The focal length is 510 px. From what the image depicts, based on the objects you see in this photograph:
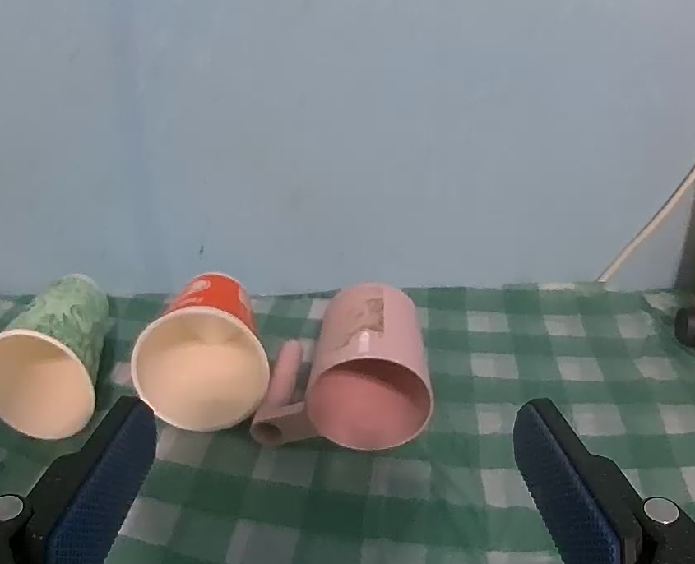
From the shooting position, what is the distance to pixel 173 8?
0.350m

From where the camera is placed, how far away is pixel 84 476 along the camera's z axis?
7.9cm

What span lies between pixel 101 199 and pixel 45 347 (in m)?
0.157

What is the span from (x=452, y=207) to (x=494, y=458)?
221mm

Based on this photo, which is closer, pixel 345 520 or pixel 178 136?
pixel 345 520

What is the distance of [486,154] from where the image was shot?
1.337 ft

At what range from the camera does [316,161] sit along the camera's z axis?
0.414m

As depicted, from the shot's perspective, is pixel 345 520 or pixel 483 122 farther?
pixel 483 122

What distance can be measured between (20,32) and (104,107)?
119 mm

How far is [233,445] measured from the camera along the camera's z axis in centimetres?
31.3

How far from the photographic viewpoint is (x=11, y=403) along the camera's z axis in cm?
29.9

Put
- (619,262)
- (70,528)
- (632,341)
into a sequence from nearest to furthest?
(70,528) < (632,341) < (619,262)

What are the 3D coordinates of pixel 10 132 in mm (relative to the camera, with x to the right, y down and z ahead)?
(-324, -142, 396)

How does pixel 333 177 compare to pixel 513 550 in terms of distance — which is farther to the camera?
pixel 333 177

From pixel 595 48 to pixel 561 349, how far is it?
25.4 centimetres

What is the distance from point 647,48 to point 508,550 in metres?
0.403

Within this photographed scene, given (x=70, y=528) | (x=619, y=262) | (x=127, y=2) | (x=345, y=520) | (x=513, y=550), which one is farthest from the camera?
(x=619, y=262)

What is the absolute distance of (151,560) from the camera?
23.2cm

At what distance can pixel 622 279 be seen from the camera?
1.491 feet

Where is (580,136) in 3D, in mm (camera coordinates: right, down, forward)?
(202, -124, 395)

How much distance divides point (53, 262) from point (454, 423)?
1.360ft

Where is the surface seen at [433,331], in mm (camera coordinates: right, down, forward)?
(71, 41, 419)

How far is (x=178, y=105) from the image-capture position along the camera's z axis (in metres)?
0.390
